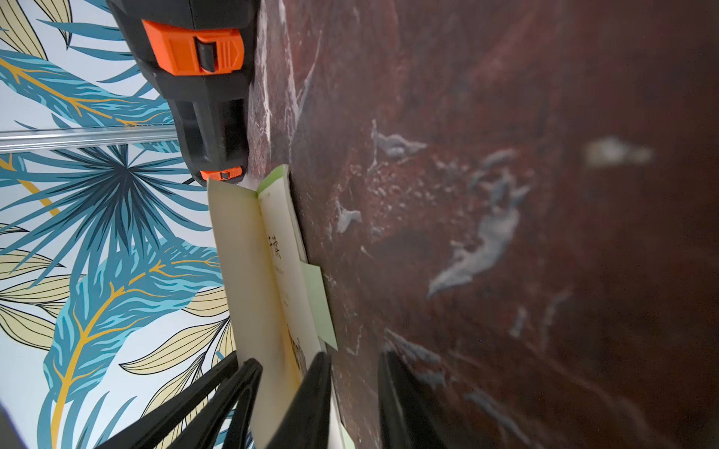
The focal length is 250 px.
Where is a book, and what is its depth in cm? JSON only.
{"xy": [281, 318], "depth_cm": 20.6}
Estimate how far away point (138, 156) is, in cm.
68.7
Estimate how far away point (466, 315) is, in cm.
5.8
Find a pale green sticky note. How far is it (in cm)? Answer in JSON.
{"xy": [311, 270], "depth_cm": 16.1}
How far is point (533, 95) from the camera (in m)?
0.04
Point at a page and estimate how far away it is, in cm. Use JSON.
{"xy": [263, 342], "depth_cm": 18.6}
